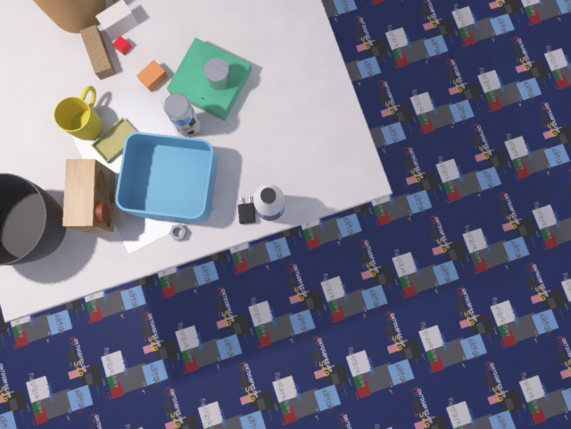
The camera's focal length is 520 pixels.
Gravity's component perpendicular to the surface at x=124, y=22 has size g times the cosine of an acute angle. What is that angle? Approx. 89°
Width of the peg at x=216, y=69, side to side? Approx. 51 mm
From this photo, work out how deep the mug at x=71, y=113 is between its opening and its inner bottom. Approx. 74 mm
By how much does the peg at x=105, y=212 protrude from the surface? Approx. 14 mm
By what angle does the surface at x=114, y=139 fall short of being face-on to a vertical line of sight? Approx. 0°
